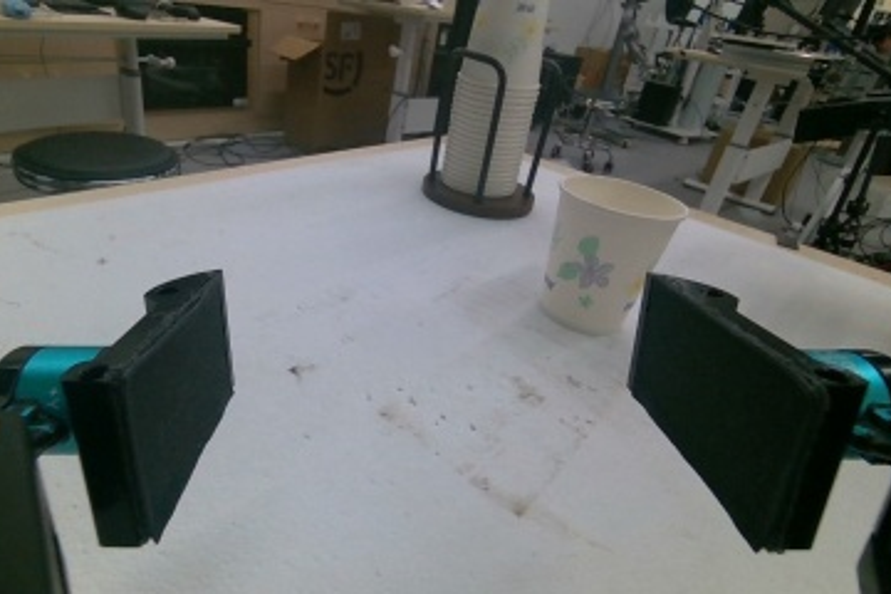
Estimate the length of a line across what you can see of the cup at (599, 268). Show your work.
Physical span ≈ 10.1 cm
Opposite edges: (580, 329), (629, 181)
Apparent span = √((629 − 580)² + (329 − 181)²) = 156 px
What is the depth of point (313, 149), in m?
2.75
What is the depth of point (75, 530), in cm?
17.6
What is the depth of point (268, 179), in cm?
49.2
